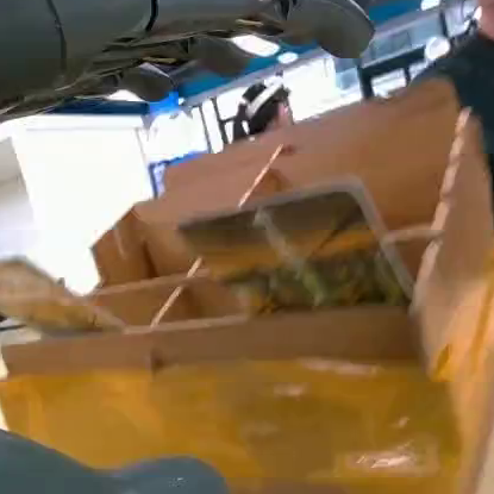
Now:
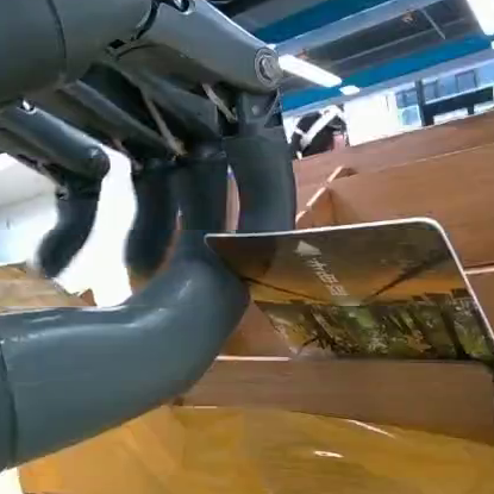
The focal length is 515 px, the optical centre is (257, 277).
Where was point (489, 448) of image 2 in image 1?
[408, 367]
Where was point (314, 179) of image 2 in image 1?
[259, 158]
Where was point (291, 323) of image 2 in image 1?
[248, 286]
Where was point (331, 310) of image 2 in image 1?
[280, 272]
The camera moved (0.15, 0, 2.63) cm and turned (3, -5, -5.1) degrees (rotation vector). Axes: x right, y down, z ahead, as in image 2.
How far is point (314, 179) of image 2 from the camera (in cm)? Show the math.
In image 1: (259, 158)
Lens distortion: small
Corrected for the turn = (259, 158) rotated by (-3, 5, 5.1) degrees = (313, 188)
Shift in y = 188 − 179 = 9 px, too small to triangulate
Estimated depth ≈ 27.2 cm
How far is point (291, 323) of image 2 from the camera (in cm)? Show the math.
In image 1: (248, 286)
Lens distortion: small
Corrected for the turn = (248, 286) rotated by (-3, 5, 5.1) degrees = (291, 314)
Shift in y = 314 − 323 = -9 px, too small to triangulate
Estimated depth ≈ 12.1 cm
